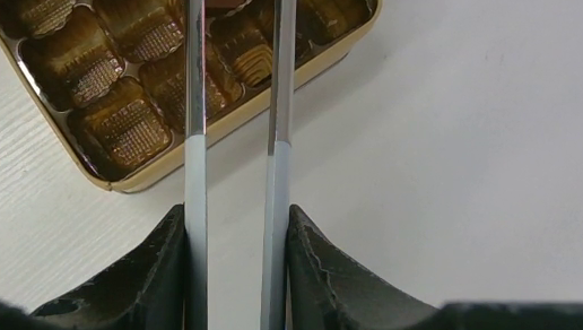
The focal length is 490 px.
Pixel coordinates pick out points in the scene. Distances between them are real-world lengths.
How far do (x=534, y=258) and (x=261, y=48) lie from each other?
0.710ft

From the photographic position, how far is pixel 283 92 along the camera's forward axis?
0.13 meters

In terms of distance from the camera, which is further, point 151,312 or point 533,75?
point 533,75

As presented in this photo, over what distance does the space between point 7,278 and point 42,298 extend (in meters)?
0.02

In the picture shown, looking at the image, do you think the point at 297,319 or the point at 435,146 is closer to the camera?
the point at 297,319

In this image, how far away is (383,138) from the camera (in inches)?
12.37

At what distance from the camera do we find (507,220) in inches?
12.73

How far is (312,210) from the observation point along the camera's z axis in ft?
0.99

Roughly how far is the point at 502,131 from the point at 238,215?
179 mm

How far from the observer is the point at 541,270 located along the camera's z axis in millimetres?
324

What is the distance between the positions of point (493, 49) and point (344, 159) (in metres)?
0.13

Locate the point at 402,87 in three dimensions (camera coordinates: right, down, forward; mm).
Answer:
(70, -50, 320)

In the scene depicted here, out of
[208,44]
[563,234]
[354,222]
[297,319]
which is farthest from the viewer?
[563,234]

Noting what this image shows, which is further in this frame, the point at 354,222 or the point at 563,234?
the point at 563,234

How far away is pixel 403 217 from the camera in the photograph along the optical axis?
311 millimetres

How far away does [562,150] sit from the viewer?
0.34 metres

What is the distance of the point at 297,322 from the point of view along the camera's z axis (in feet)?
0.31

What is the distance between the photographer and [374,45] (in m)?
0.32

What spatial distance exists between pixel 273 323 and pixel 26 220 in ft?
0.70

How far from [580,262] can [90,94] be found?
0.32 metres

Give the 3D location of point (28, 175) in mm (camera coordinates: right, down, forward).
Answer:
(-154, 6, 272)

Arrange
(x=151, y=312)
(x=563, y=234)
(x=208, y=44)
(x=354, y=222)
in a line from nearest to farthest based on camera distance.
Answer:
(x=151, y=312) → (x=208, y=44) → (x=354, y=222) → (x=563, y=234)

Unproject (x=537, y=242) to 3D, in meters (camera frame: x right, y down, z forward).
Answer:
(0.154, 0.049, 0.325)
